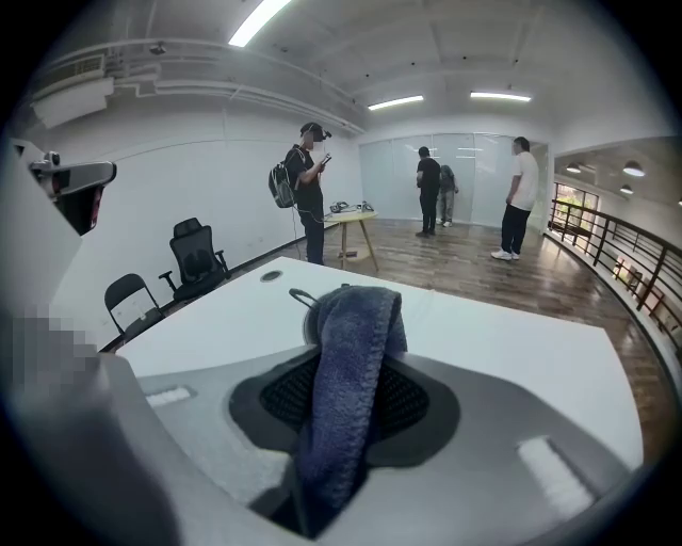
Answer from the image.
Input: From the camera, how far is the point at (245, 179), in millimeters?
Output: Roughly 2018 mm.
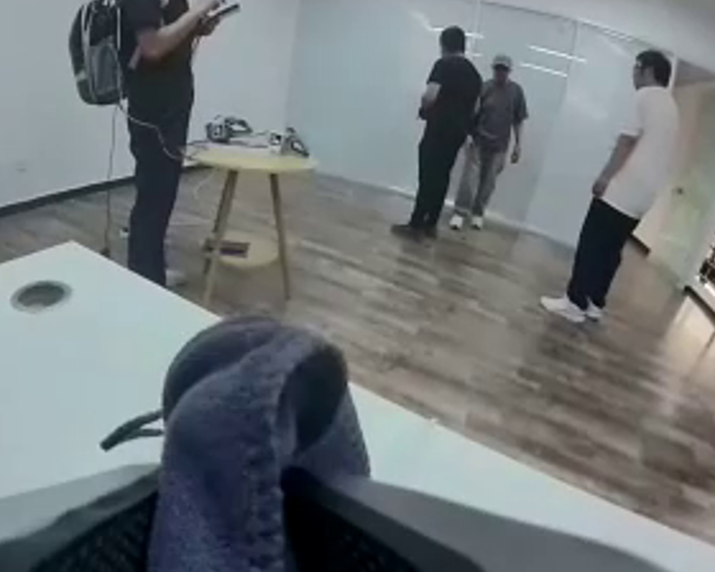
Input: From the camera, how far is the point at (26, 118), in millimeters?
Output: Roughly 1746 mm.
